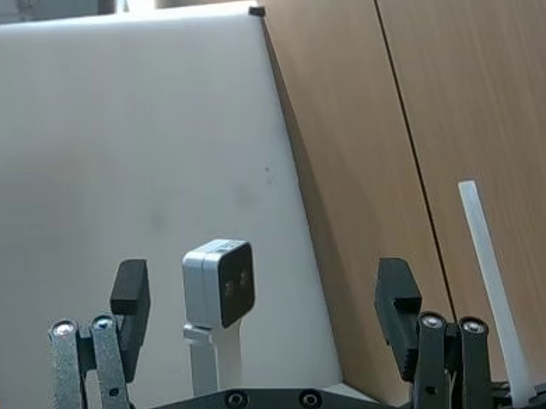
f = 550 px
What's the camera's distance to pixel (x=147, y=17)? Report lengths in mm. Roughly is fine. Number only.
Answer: 816
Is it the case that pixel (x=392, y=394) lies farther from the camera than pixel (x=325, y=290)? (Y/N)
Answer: N.
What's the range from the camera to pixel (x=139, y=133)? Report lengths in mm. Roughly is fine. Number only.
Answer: 804
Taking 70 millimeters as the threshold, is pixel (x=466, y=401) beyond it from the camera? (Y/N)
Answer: Y.
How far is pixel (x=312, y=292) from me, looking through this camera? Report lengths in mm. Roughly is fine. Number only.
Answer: 909
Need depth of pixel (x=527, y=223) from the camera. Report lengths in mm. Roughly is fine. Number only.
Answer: 488
